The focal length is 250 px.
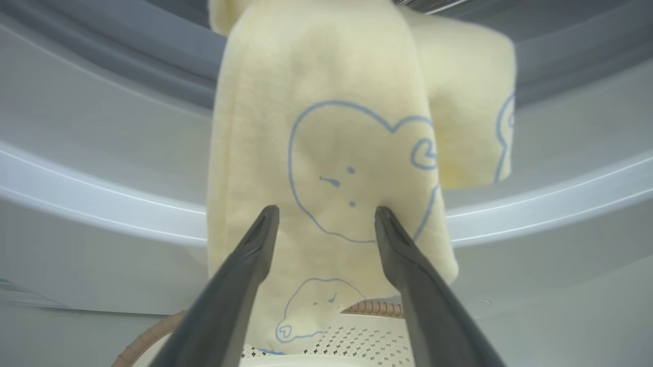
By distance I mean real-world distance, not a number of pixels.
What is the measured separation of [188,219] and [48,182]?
63 mm

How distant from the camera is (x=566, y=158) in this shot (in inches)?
4.89

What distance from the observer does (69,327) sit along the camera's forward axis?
26.1 cm

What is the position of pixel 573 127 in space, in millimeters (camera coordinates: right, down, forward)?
(114, -22, 111)

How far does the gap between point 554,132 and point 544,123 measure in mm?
10

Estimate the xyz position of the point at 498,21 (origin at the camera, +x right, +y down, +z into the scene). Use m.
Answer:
(0.073, -0.066, 0.103)

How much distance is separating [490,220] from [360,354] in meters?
0.219

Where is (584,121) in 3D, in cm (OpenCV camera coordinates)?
(11.7, -2.5, 10.8)

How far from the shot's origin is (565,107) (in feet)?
0.336

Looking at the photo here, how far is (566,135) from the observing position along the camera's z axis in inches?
4.49

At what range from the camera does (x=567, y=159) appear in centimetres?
12.5

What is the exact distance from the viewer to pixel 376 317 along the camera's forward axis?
8.86 inches

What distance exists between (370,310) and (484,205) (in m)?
0.142

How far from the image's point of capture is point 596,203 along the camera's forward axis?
0.420 feet

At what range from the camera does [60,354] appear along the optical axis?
9.64 inches

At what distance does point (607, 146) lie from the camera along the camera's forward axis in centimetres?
11.8

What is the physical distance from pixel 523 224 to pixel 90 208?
0.232 m

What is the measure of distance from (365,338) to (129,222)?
0.235 metres
